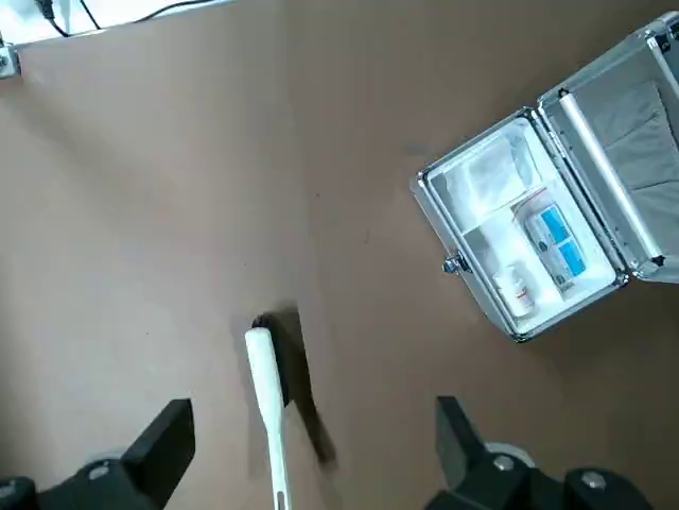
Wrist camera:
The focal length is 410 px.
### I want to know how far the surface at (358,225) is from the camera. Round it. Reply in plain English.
About 0.62 m.

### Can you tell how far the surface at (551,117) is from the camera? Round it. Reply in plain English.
Close to 0.48 m.

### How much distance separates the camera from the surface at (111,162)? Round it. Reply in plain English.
Close to 0.64 m.

